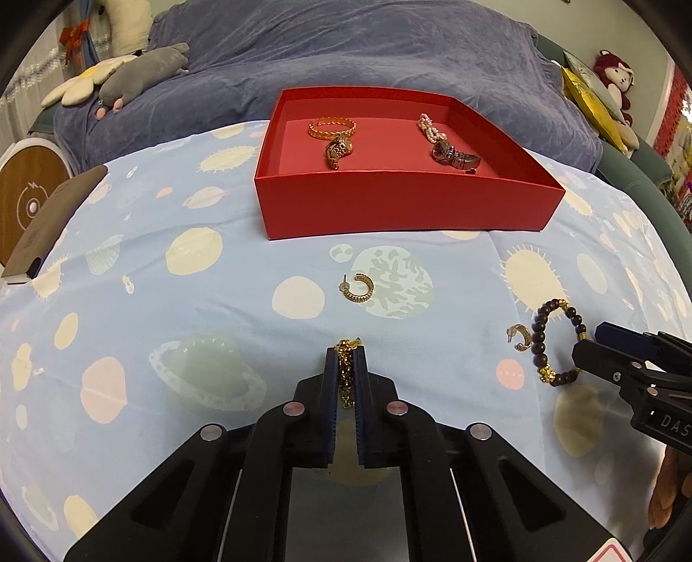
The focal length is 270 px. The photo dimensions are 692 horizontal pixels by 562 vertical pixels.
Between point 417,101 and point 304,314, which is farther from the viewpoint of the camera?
point 417,101

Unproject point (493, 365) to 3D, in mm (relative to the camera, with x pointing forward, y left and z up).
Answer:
(130, -82, -42)

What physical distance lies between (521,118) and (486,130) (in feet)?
2.23

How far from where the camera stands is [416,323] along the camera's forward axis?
5.69 inches

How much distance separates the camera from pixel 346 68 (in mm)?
574

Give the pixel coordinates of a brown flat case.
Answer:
[52, 216]

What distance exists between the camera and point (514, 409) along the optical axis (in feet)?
0.38

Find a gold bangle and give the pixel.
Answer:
(332, 128)

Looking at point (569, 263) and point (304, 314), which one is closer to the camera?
point (304, 314)

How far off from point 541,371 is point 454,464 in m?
0.11

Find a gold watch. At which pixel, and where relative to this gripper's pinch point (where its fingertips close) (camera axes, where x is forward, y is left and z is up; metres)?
[338, 150], offset (0.106, 0.008, 0.171)

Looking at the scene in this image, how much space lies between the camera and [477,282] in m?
0.16

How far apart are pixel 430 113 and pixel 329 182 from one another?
0.29 metres

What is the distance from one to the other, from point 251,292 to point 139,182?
23.4 centimetres

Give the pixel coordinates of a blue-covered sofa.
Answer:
(346, 56)

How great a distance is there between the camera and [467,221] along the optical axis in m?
0.18

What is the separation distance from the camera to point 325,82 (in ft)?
1.87

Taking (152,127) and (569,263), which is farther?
(152,127)

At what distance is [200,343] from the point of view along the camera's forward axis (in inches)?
5.08

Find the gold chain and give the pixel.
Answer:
[346, 376]

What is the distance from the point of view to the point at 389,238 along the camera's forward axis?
0.18 meters

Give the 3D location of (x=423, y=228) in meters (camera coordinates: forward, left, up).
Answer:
(0.183, -0.054, 0.044)

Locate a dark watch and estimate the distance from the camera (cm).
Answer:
(454, 154), 24.0 cm
